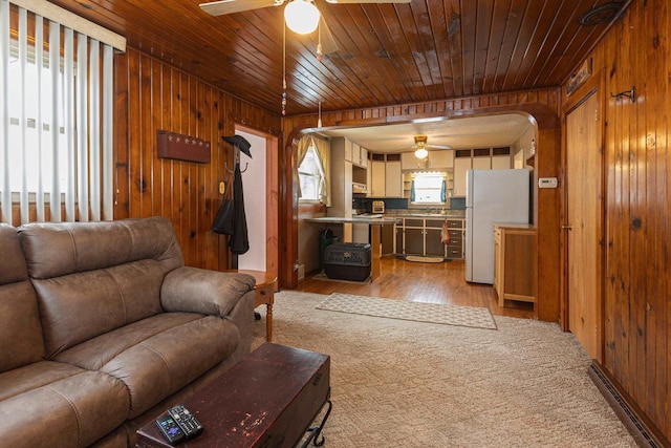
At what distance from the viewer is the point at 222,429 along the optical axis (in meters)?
1.07

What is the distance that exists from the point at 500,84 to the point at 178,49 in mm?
2894

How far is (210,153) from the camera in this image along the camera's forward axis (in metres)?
3.29

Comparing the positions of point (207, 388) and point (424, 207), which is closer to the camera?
point (207, 388)

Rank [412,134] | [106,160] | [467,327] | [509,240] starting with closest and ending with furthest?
[106,160], [467,327], [509,240], [412,134]

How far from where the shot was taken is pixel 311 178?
5.70m

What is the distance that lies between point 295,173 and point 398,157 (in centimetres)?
371

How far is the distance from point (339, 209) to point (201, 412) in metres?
5.09

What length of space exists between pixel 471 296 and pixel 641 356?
2.49m

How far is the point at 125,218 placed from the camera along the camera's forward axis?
250 cm

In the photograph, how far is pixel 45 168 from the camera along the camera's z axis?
81.7 inches

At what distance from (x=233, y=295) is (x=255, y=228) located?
98.1 inches

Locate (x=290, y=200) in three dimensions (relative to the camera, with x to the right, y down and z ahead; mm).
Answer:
(-587, -304, 4465)

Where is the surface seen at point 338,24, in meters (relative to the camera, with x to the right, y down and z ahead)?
(0.02, -1.30, 2.21)

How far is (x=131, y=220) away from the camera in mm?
2266

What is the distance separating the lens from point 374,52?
2650 millimetres

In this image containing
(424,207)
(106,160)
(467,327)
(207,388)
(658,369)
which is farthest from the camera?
(424,207)

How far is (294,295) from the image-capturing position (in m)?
4.28

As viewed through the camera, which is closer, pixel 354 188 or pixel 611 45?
pixel 611 45

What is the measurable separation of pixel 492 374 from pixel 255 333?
1913 mm

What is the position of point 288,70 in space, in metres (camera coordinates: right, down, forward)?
(-0.41, -1.36, 3.00)

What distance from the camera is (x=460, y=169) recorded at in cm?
706

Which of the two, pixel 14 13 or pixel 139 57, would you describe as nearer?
pixel 14 13
